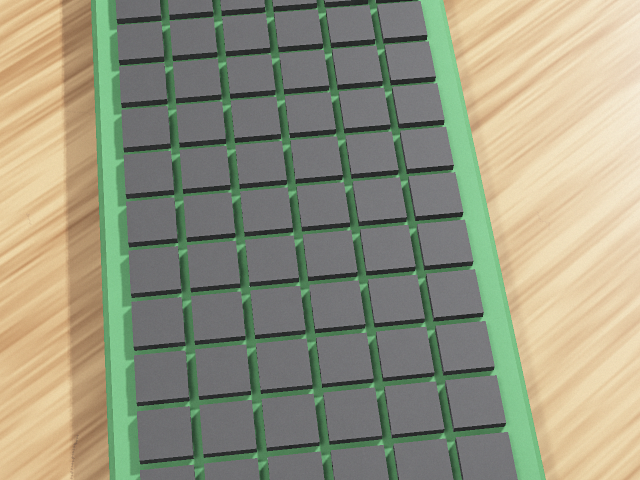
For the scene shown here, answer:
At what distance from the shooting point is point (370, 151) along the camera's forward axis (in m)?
0.460

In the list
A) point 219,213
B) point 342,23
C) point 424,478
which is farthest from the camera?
point 342,23

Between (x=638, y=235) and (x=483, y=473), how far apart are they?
0.113 metres

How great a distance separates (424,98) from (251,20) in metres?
0.070

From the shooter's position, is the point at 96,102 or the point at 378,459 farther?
the point at 96,102

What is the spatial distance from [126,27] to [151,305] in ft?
0.376

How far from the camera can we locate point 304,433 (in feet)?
1.334

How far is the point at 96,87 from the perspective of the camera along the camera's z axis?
0.478m

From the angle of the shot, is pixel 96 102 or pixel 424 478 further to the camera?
pixel 96 102

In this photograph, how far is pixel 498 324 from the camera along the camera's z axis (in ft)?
1.411

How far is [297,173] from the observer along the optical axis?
45.5cm

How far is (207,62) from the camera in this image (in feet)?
1.571

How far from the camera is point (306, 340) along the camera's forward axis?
1.387 feet

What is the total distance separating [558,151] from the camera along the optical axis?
0.482m

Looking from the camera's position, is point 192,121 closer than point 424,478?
No

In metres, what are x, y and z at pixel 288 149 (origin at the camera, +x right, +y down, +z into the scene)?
(-0.011, -0.031, 0.464)

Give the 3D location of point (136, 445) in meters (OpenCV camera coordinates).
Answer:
(-0.055, 0.062, 0.407)

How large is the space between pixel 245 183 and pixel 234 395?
77 millimetres

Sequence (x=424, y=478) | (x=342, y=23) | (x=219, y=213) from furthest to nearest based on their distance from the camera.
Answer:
(x=342, y=23) → (x=219, y=213) → (x=424, y=478)

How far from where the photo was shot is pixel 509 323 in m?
0.431

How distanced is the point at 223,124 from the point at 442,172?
7.7 cm

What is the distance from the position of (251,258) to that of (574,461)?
121 millimetres

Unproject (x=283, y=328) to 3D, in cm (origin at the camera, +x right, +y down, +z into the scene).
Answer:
(-1.1, 2.8, 42.5)
